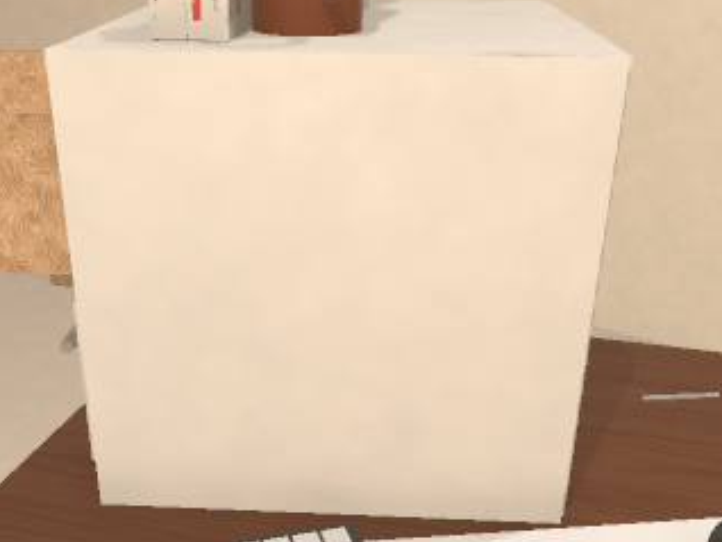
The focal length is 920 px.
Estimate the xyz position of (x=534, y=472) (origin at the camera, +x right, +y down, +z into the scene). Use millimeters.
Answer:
(116, 135, 609)

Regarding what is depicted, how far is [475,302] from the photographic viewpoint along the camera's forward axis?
566 mm

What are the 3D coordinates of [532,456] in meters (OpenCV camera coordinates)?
(0.113, 0.124, 0.604)

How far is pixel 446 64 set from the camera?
1.694 feet

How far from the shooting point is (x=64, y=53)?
20.41 inches

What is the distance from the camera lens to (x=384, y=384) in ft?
1.928

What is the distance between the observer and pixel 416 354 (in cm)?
58.0

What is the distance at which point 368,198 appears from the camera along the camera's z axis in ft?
1.785

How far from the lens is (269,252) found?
21.95 inches

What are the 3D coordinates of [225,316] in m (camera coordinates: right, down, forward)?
(-0.085, 0.029, 0.573)

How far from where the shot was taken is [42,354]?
268.8cm

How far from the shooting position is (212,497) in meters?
0.623
